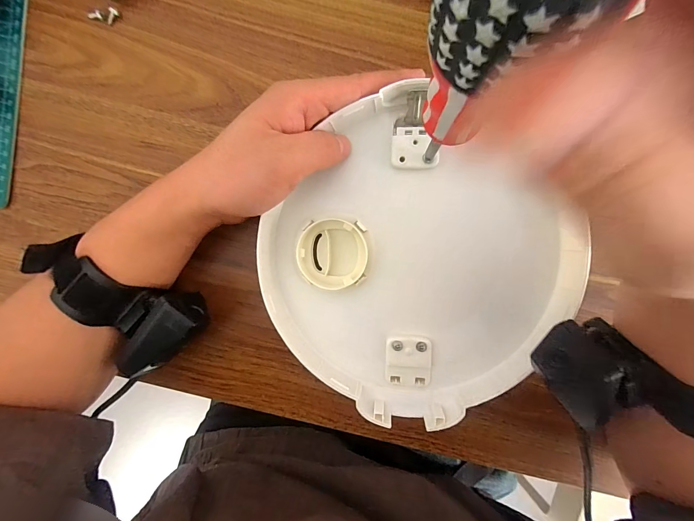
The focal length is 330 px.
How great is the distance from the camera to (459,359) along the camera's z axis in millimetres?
234

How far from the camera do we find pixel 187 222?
207mm

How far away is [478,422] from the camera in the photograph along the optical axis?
10.78 inches

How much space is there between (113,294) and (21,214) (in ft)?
0.47

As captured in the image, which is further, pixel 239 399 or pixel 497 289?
pixel 239 399

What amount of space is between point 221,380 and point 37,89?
27.6cm

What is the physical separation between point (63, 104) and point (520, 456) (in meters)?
0.47

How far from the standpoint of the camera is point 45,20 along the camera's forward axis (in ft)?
0.83

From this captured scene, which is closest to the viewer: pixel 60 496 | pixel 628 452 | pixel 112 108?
pixel 60 496

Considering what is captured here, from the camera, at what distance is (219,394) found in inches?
11.00

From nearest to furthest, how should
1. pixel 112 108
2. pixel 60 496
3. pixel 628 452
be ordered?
pixel 60 496 → pixel 628 452 → pixel 112 108

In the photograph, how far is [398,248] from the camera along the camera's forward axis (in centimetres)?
23.5

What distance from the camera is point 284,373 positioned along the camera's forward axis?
0.28m

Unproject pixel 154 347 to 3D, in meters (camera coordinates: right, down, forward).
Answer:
(-0.131, 0.059, 0.223)

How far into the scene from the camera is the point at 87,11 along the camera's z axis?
25.2 centimetres

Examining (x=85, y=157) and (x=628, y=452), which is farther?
(x=85, y=157)

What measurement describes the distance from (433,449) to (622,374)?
0.536 ft

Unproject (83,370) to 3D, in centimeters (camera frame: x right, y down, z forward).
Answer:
(-18.1, 7.6, 22.6)

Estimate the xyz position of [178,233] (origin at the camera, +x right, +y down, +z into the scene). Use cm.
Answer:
(-10.9, -1.7, 21.1)

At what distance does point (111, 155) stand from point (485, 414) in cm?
37.1

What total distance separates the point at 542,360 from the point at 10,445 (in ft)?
0.94

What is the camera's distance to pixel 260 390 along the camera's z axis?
0.28m

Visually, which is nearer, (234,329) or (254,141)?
(254,141)
